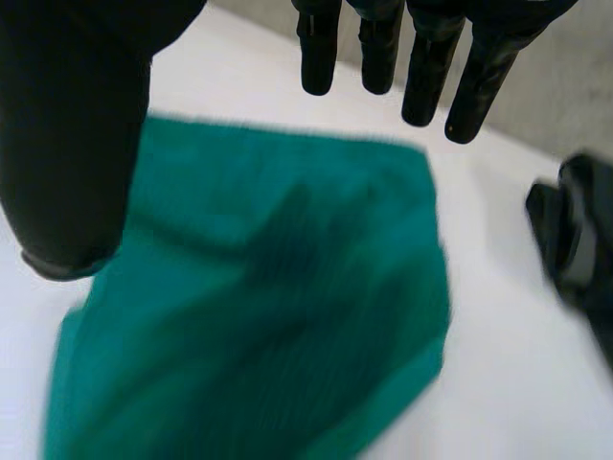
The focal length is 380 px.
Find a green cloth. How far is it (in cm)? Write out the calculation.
Location: (264, 320)
Edges: (92, 287), (447, 326)
Apparent span = √((447 - 92)² + (326 - 287)²) = 357 px
Real span ≈ 22.1 cm
Distance from the camera = focal length · real span / apparent span = 380 · 22.1 / 357 = 23.5 cm
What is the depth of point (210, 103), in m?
0.412
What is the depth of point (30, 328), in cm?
18.4
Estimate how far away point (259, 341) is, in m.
0.205
